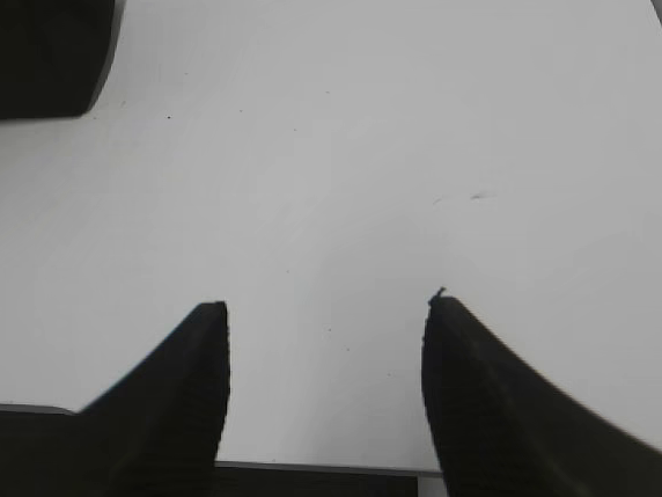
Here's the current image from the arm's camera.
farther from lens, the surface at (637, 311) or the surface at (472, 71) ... the surface at (472, 71)
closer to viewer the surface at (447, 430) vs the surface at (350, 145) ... the surface at (447, 430)
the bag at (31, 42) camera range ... 14.8 inches
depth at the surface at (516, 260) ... 13.7 inches
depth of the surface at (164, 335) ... 13.1 inches
